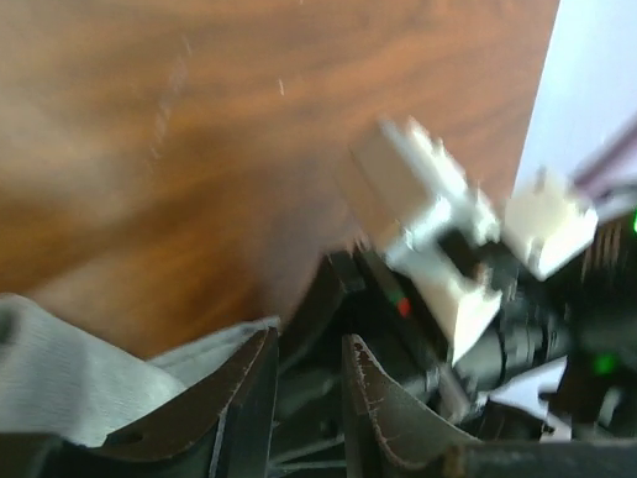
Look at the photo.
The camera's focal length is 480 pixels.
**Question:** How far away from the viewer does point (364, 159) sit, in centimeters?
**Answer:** 14.2 cm.

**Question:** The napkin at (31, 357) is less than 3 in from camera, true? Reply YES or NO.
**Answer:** NO.

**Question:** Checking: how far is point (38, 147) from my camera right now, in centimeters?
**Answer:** 13.8 cm.

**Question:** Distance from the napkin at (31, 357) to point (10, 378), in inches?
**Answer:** 0.3 in.

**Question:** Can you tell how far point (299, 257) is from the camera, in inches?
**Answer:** 10.3 in.

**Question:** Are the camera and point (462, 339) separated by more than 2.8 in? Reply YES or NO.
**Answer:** YES.

